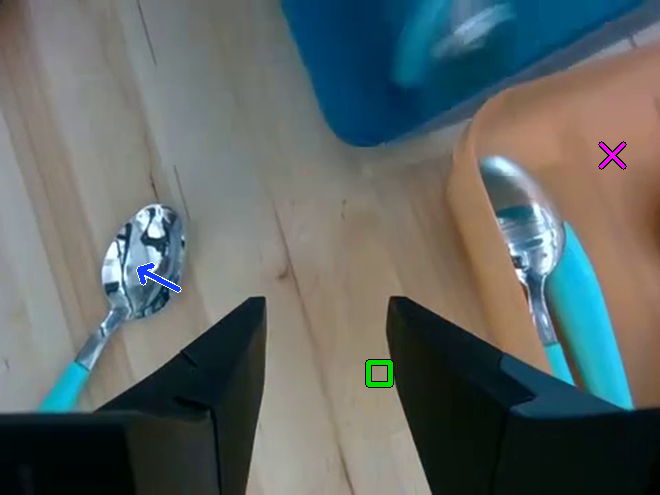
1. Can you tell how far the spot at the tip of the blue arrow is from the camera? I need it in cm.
It's 18.9 cm away.
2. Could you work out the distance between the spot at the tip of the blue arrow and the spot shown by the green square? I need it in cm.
It's about 11.5 cm.
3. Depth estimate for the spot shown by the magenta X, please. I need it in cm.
I'd say 20.5 cm.
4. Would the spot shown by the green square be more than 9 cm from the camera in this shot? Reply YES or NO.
YES
